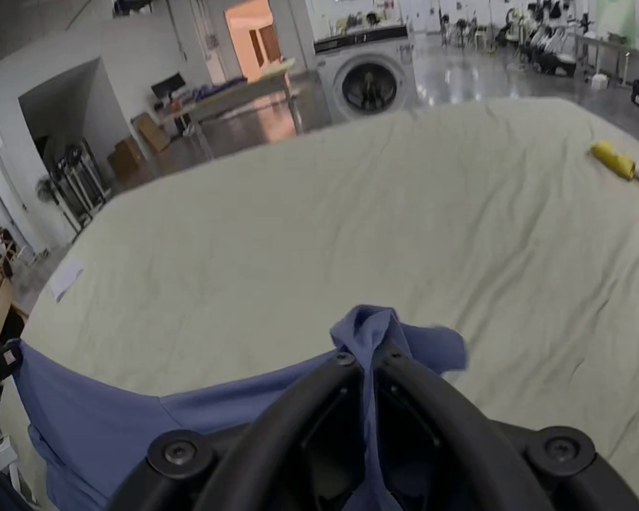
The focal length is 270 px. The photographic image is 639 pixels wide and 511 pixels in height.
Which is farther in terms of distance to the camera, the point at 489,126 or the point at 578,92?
the point at 578,92

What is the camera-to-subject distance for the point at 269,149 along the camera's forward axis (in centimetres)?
79.7

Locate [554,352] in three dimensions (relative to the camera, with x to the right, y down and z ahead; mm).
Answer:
(225, 109, 188)

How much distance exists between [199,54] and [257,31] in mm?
1509

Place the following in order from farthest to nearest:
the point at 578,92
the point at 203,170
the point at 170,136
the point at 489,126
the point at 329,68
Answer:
the point at 170,136, the point at 578,92, the point at 329,68, the point at 203,170, the point at 489,126

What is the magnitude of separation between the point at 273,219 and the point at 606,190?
2.039ft

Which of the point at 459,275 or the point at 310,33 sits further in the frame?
the point at 310,33

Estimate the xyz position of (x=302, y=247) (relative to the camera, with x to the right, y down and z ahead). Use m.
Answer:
(-0.026, -0.012, 0.419)

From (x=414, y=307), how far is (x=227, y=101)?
169.7 cm

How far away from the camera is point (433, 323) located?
10.54 inches

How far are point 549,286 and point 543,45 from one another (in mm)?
4903

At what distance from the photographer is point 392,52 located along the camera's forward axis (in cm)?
125.5

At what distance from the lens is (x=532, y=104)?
550mm

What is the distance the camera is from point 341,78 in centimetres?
143.4

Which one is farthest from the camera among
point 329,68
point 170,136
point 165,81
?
point 170,136

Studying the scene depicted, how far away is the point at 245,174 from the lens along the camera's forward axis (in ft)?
2.31

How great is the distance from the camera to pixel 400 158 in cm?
51.5

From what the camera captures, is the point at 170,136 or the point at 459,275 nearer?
the point at 459,275

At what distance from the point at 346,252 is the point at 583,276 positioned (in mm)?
324

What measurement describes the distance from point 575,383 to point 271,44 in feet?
23.82

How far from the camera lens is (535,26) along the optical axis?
2.49 metres

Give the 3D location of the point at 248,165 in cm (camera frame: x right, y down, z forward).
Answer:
(-21.4, -25.3, 74.5)

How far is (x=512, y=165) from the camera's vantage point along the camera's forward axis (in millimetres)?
390
